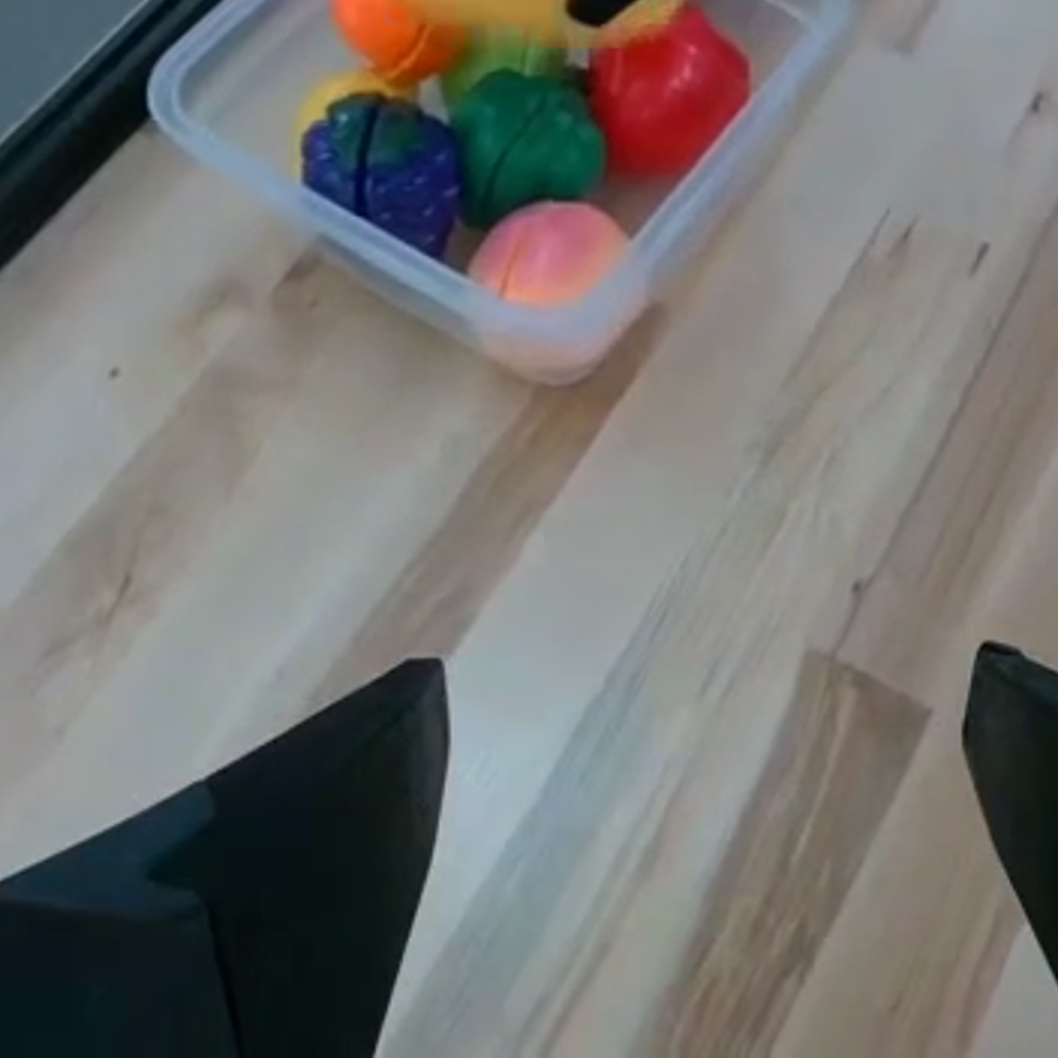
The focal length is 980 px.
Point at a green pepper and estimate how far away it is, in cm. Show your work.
Position in the image: (524, 124)
Endpoints: (502, 69), (540, 199)
Span in pixels = √((540 - 502)² + (199 - 69)²) = 135 px
True span ≈ 4.3 cm
Depth = focal length · true span / span in pixels = 980 · 4.3 / 135 = 31.2 cm
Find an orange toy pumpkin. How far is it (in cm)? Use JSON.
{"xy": [404, 46], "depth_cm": 31.0}
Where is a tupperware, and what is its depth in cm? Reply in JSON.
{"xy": [235, 76], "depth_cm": 31.3}
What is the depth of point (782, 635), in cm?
29.3
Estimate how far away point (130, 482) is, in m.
0.32
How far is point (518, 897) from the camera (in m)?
0.27
